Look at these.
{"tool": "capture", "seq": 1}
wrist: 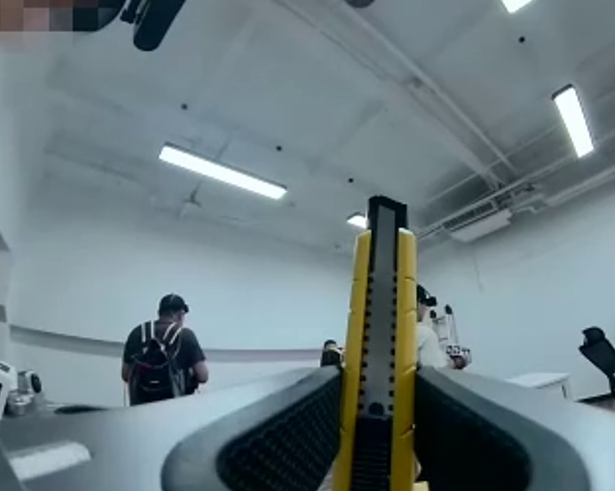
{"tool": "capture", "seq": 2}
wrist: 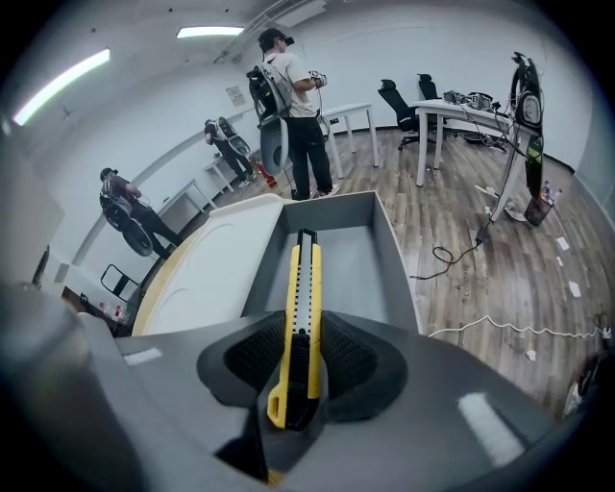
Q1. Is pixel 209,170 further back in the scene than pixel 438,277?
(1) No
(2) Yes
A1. 2

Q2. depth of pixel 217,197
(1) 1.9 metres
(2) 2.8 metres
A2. 2

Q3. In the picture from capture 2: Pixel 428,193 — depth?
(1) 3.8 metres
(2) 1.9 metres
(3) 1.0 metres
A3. 3

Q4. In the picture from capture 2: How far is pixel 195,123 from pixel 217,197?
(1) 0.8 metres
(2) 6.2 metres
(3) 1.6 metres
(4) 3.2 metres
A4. 3

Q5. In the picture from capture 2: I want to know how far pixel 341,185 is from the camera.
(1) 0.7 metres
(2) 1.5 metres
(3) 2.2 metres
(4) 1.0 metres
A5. 2

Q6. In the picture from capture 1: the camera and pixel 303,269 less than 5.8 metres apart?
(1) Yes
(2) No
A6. 1

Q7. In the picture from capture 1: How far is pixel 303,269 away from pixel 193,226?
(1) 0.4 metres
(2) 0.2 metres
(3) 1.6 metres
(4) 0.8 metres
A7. 3

